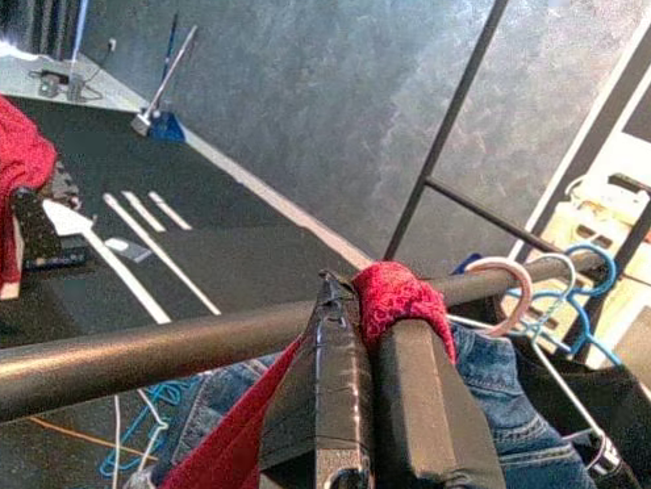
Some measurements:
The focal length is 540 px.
<question>What's the camera's distance to the point at (453, 434)?
[1] 6.6 cm [2] 10.5 cm</question>
<answer>[1]</answer>
<question>Estimate how far from the lens the point at (45, 247) is.
[1] 211.5 cm [2] 108.6 cm [3] 55.7 cm</question>
<answer>[2]</answer>
<question>the camera and the point at (287, 431) more than 4 cm apart?
[1] No [2] Yes</question>
<answer>[2]</answer>
<question>Which object, the point at (591, 218) or the point at (325, 377), has more distance to the camera?
[1] the point at (591, 218) [2] the point at (325, 377)</question>
<answer>[1]</answer>
<question>How far away from the viewer does the point at (42, 153) sit?
[1] 252.2 cm [2] 57.1 cm [3] 120.0 cm [4] 529.8 cm</question>
<answer>[3]</answer>
<question>Depth to the point at (308, 366), please.
[1] 7.6 cm [2] 14.4 cm</question>
<answer>[1]</answer>
<question>What distance separates the point at (453, 434) from the point at (591, 218)?
[1] 359.9 cm [2] 81.0 cm [3] 758.7 cm [4] 170.7 cm</question>
<answer>[4]</answer>
